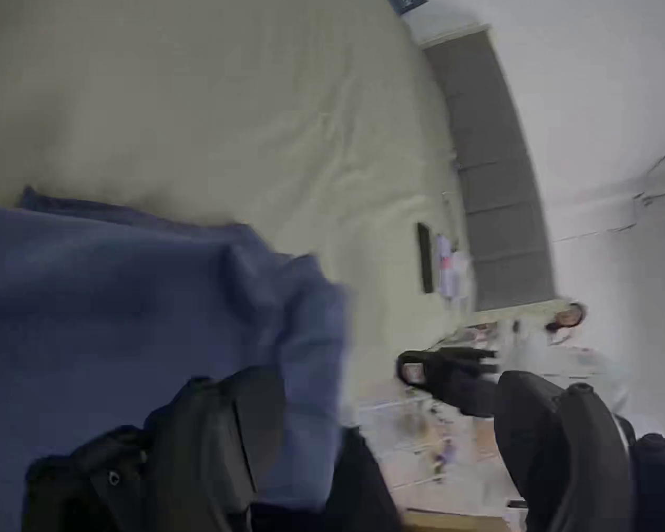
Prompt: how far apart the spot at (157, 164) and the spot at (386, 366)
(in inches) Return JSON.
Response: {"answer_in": 14.3}

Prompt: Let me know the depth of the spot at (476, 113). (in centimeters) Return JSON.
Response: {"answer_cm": 88.6}

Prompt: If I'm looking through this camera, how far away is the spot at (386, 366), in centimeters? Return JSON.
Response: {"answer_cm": 40.2}

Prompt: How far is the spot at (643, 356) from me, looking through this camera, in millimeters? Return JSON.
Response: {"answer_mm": 2919}

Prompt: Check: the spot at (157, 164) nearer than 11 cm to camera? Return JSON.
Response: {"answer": false}

